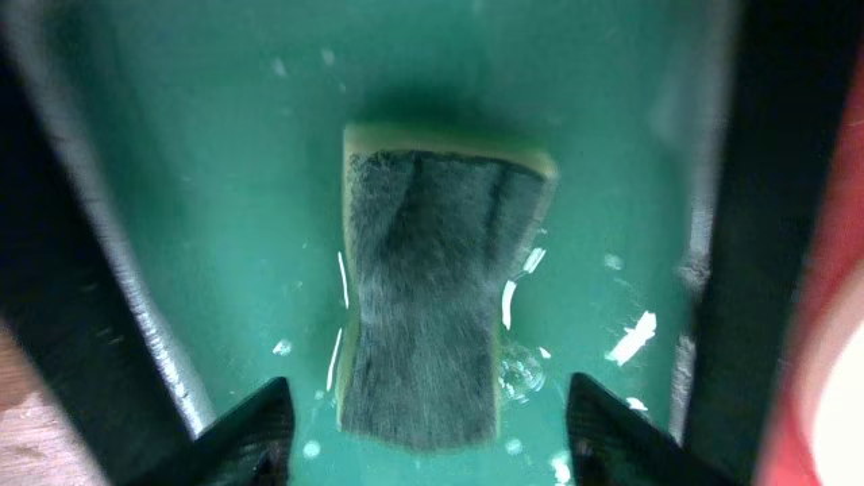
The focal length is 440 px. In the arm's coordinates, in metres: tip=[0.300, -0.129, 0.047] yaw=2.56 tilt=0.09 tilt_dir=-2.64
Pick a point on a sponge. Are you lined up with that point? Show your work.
Sponge: pixel (432, 270)
Where the gripper would land: (425, 325)
Gap right in the picture ≈ 0.002 m
Gap up in the picture ≈ 0.017 m
Picture right, in the arm's axes = (cos(yaw), sin(yaw)) = (cos(2.56), sin(2.56)) = (-0.836, 0.549)
Picture up, in the arm's axes = (-sin(yaw), cos(yaw)) = (-0.549, -0.836)
Move = gap right × picture right + gap up × picture up = 0.002 × (-0.836, 0.549) + 0.017 × (-0.549, -0.836) = (-0.011, -0.013) m
New position = tip + move = (0.300, -0.129) + (-0.011, -0.013) = (0.289, -0.142) m
Length of the move = √((-0.011)² + (-0.013)²) = 0.017 m
Lined up (within 0.02 m)? 0.017 < 0.02, so yes
